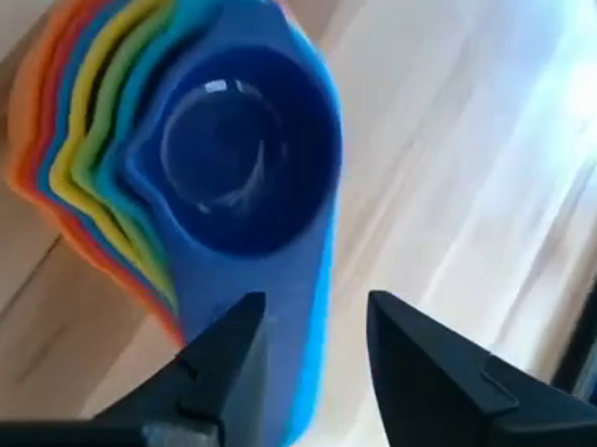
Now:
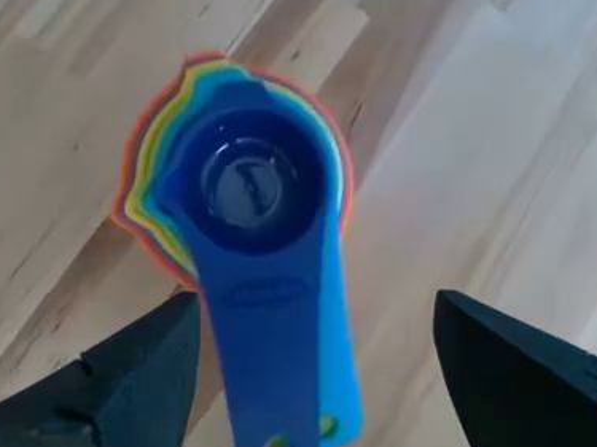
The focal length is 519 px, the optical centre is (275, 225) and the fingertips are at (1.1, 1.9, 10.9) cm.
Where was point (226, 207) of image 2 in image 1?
[186, 180]
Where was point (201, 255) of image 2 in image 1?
[183, 264]
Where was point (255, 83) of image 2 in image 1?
[271, 6]
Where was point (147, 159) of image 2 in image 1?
[91, 96]
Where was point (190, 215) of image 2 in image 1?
[167, 202]
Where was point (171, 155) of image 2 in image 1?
[145, 101]
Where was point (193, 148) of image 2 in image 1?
[175, 94]
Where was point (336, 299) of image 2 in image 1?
[321, 313]
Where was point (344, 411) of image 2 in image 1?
[302, 417]
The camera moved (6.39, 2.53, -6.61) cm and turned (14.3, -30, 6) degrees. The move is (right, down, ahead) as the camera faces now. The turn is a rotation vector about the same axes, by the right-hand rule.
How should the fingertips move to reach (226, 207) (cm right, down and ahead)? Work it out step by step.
Match in image 1: (186, 180)
Lens distortion: small
Corrected for the turn = (186, 180) rotated by (-14.3, 30, -6) degrees = (471, 309)
Shift in x = 471 - 226 = 245 px
Pixels from centre = 471 - 275 = 196 px
Depth = (focal length × move right - pixels from centre × move ahead) / shift = (519 × 6.39 - 196 × (-6.61)) / 245 = (3316.41 - (-1295.56)) / 245 = 4611.97 / 245 = 18.8 cm
Right of the camera = (x - centre x) × depth / focal length = (226 - 275) × 18.8 / 519 = -1.8 cm
Down from the camera = (y - centre y) × depth / focal length = (207 - 225) × 18.8 / 519 = -0.7 cm
From the fingertips = (right, down, depth) - fingertips = (-1.8, -0.7, 18.8) - (1.1, 1.9, 10.9) = (-2.9, -2.6, 7.9) cm
Between the fingers? no
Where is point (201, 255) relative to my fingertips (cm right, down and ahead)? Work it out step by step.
Match in image 1: (183, 264)
Lens distortion: small
Corrected for the turn = (183, 264) rotated by (-14.3, 30, -6) degrees = (480, 403)
Shift in x = 480 - 201 = 279 px
Pixels from centre = 480 - 275 = 205 px
Depth = (focal length × move right - pixels from centre × move ahead) / shift = (519 × 6.39 - 205 × (-6.61)) / 279 = (3316.41 - (-1355.05)) / 279 = 4671.46 / 279 = 16.7 cm
Right of the camera = (x - centre x) × depth / focal length = (201 - 275) × 16.7 / 519 = -2.4 cm
Down from the camera = (y - centre y) × depth / focal length = (255 - 225) × 16.7 / 519 = 1.0 cm
From the fingertips = (right, down, depth) - fingertips = (-2.4, 1.0, 16.7) - (1.1, 1.9, 10.9) = (-3.5, -0.9, 5.8) cm
Between the fingers? no
